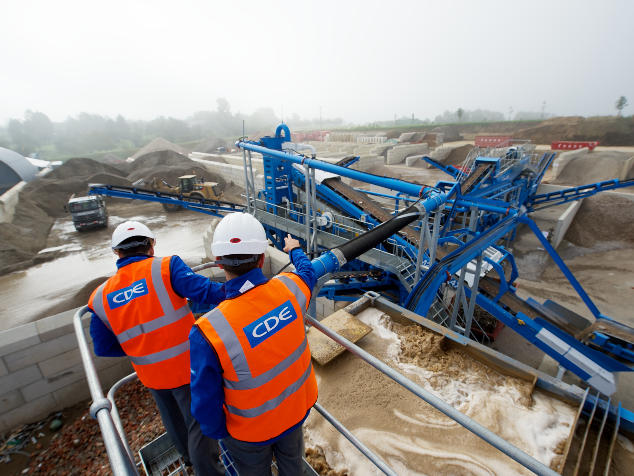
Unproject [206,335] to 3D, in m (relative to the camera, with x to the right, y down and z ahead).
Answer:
(-0.52, 0.46, 1.40)

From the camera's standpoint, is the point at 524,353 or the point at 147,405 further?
the point at 524,353

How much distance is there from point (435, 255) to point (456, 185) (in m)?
1.76

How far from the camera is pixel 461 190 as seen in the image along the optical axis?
8.61 metres

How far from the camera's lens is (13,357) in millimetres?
3730

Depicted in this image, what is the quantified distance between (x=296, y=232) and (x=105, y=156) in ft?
159

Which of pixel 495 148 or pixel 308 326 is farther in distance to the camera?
pixel 495 148

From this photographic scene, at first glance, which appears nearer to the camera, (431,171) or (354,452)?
(354,452)

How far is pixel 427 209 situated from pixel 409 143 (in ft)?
115

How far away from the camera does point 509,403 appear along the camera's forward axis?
9.19 feet

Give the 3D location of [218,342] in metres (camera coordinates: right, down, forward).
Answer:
(-0.47, 0.49, 1.40)

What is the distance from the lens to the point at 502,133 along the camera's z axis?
43022mm

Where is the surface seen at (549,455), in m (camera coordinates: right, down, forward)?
(1.91, 1.78, 2.36)

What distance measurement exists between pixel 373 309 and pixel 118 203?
2358 centimetres

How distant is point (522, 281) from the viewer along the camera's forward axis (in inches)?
412

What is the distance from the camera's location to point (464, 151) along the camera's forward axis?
2766 centimetres

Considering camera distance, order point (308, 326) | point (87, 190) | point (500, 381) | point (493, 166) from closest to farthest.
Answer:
point (500, 381) < point (308, 326) < point (493, 166) < point (87, 190)

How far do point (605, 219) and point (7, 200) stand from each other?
99.0ft

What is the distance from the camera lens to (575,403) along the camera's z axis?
2678 mm

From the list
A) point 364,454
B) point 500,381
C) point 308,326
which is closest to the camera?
point 364,454

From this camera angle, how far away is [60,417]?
13.5 ft

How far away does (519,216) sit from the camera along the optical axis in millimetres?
5761

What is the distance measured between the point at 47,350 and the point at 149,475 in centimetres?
260
